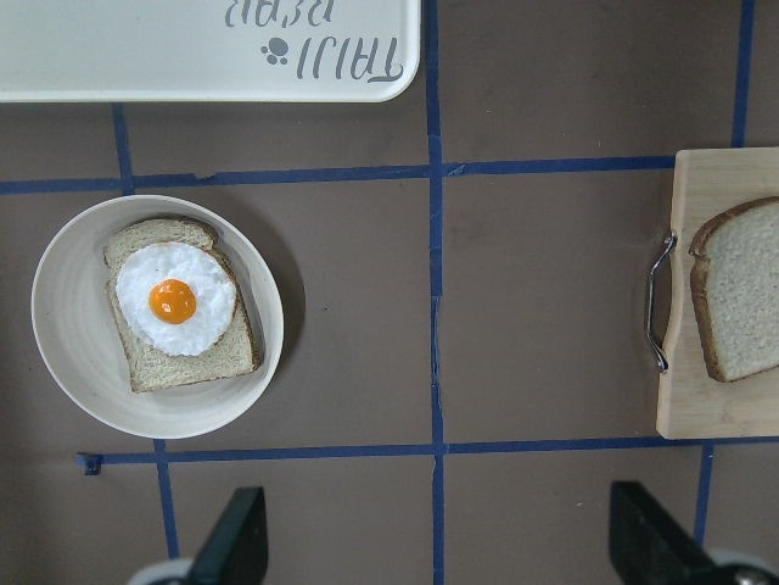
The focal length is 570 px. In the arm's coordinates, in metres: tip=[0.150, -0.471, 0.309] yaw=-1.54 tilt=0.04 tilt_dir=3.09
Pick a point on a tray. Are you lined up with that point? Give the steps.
Tray: at (66, 49)
Where the gripper would land: (408, 307)
Offset right in the picture ≈ -0.254 m
Offset up in the picture ≈ 0.205 m
Picture right, in the arm's axes = (cos(yaw), sin(yaw)) = (cos(-1.54), sin(-1.54)) = (0.031, -1.000)
Picture up, in the arm's axes = (-sin(yaw), cos(yaw)) = (1.000, 0.031)
Move = offset right × picture right + offset up × picture up = -0.254 × (0.031, -1.000) + 0.205 × (1.000, 0.031) = (0.197, 0.260) m
New position = tip + move = (0.150, -0.471) + (0.197, 0.260) = (0.347, -0.211) m
Length of the move = √(0.197² + 0.260²) = 0.326 m
Lined up (within 0.02 m)? 0.326 ≥ 0.02, so no
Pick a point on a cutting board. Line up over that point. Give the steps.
Cutting board: at (699, 407)
Where the gripper would land: (408, 307)
Offset right in the picture ≈ 0.241 m
Offset up in the picture ≈ -0.088 m
Picture right, in the arm's axes = (cos(yaw), sin(yaw)) = (cos(-1.54), sin(-1.54)) = (0.031, -1.000)
Picture up, in the arm's axes = (-sin(yaw), cos(yaw)) = (1.000, 0.031)
Move = offset right × picture right + offset up × picture up = 0.241 × (0.031, -1.000) + (-0.088) × (1.000, 0.031) = (-0.081, -0.244) m
New position = tip + move = (0.150, -0.471) + (-0.081, -0.244) = (0.069, -0.715) m
Length of the move = √((-0.081)² + (-0.244)²) = 0.257 m
Lined up already (within 0.02 m)? 0.257 ≥ 0.02, so no
